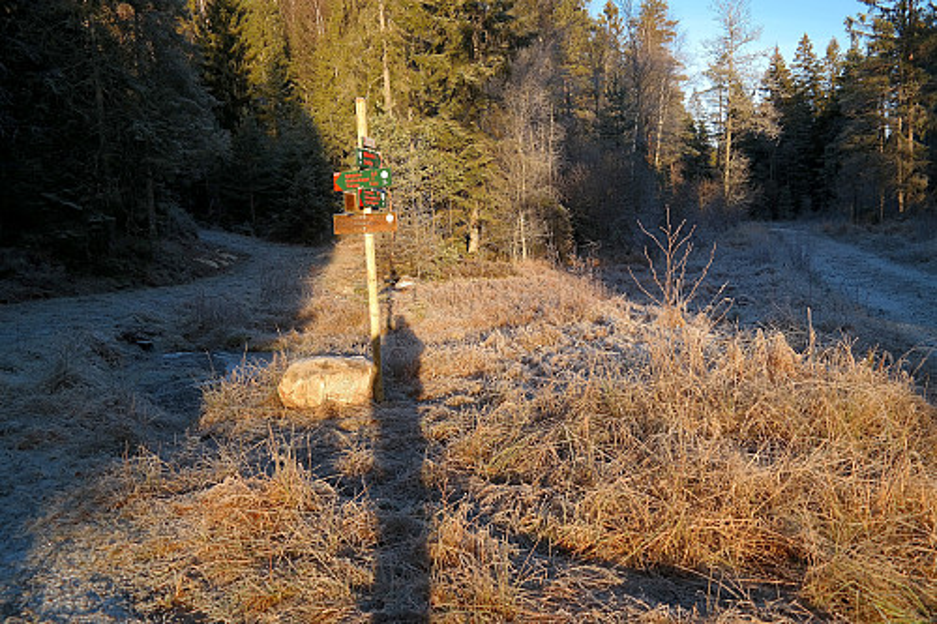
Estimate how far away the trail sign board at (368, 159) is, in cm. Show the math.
Edges: (356, 158), (382, 158)
Real span ≈ 25.7 cm
Apparent span = 382 − 356 = 26 px
Focal length ≈ 540 px
Depth = focal length × real span ÷ apparent span = 540 × 25.7 ÷ 26 = 533.8 cm
